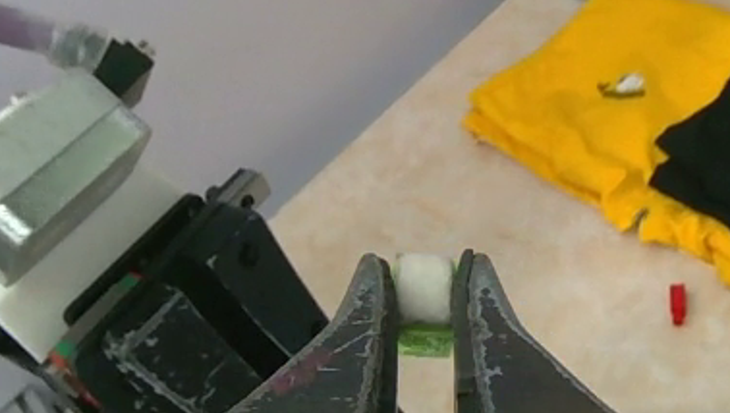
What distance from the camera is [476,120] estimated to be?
858mm

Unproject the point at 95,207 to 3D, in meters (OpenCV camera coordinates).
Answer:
(-0.067, 0.000, 0.219)

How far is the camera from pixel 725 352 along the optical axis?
0.630 meters

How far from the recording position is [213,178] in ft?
3.010

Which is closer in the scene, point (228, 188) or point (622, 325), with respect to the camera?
point (228, 188)

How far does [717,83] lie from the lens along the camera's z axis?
76.7cm

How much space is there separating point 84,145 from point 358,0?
0.776m

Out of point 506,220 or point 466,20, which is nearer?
point 506,220

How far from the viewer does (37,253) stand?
21.3 centimetres

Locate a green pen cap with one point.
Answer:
(421, 290)

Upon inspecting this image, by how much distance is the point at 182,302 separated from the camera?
0.225 m

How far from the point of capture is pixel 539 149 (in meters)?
0.796

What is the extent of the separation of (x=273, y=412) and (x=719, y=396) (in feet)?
1.995

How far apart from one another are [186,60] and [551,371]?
794 millimetres

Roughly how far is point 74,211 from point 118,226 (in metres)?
0.032

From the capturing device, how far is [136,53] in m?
0.212

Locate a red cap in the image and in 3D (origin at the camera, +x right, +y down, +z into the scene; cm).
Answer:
(676, 303), at (25.3, 7.9, 66.0)

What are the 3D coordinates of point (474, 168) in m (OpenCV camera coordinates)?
(0.113, -0.039, 0.853)
